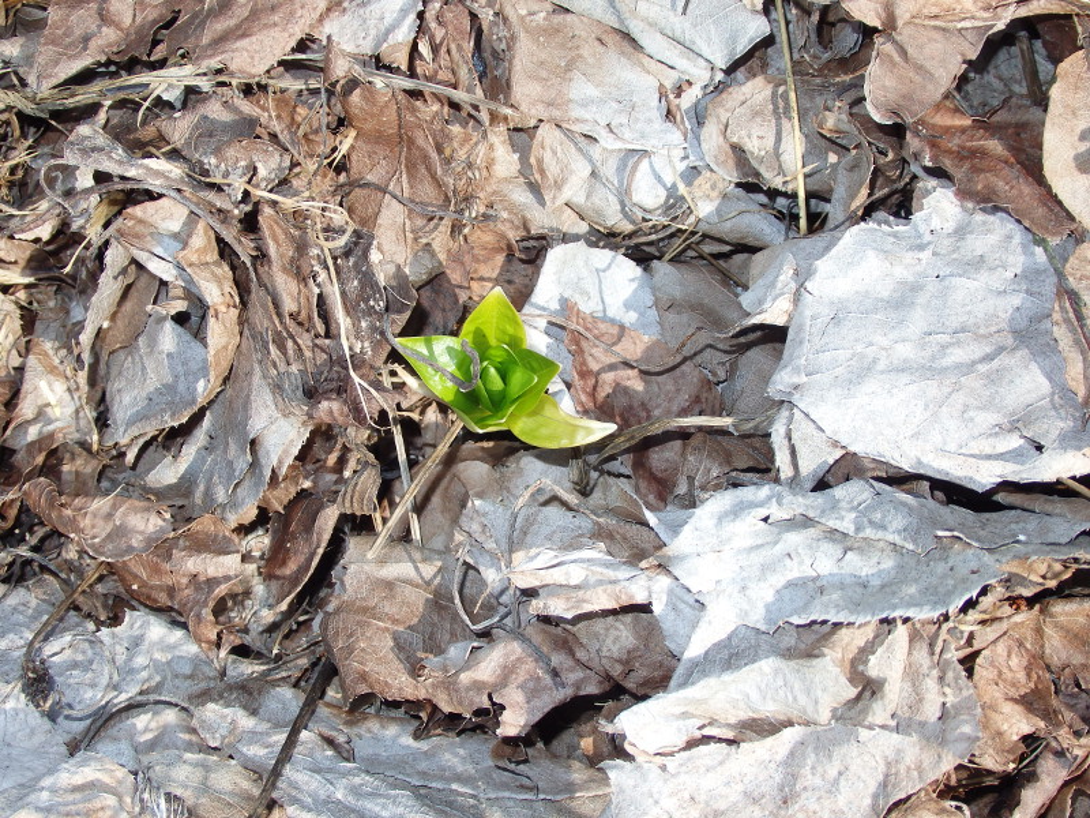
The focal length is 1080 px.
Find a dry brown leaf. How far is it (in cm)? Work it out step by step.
Location: (164, 341)
Endpoints: (158, 428), (185, 207)
Size in pixels = √((185 − 158)² + (428 − 207)²) = 223 px
Real size ≈ 4.9 cm
Depth = focal length × real size ÷ size in pixels = 1080 × 4.9 ÷ 223 = 23.7 cm
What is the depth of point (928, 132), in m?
0.222
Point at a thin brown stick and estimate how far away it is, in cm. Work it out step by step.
Location: (44, 631)
Endpoints: (23, 691), (100, 559)
Size in pixels = √((100 − 23)² + (691 − 559)²) = 153 px
Real size ≈ 3.3 cm
Depth = focal length × real size ÷ size in pixels = 1080 × 3.3 ÷ 153 = 23.3 cm
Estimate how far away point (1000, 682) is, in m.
0.203
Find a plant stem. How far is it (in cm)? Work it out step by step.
Location: (414, 488)
Endpoints: (371, 558), (461, 419)
Size in pixels = √((461 − 371)² + (558 − 419)²) = 166 px
Real size ≈ 3.6 cm
Depth = focal length × real size ÷ size in pixels = 1080 × 3.6 ÷ 166 = 23.4 cm
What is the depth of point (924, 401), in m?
0.212
